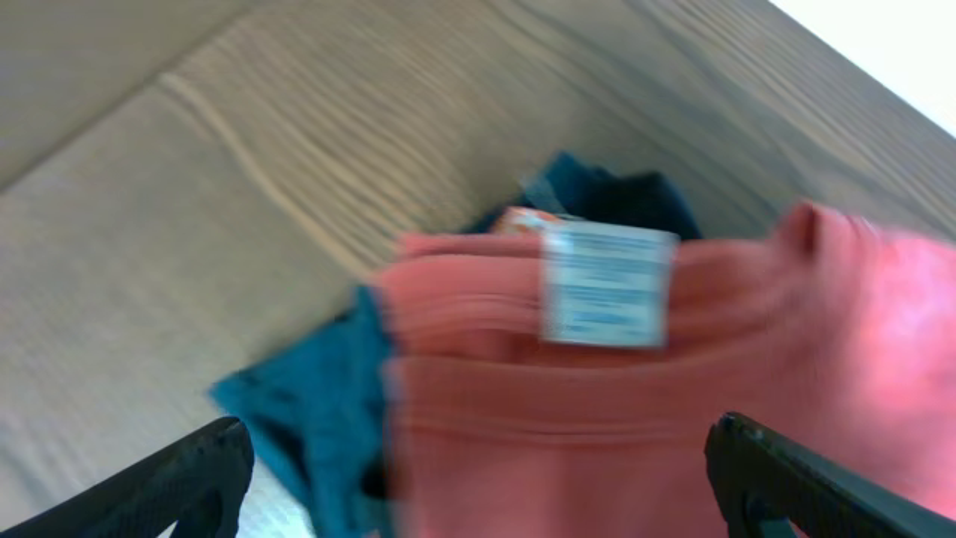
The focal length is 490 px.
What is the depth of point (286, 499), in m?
0.250
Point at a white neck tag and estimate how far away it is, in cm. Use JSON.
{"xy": [605, 281], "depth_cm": 14.5}
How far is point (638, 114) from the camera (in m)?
0.325
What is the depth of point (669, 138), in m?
0.322
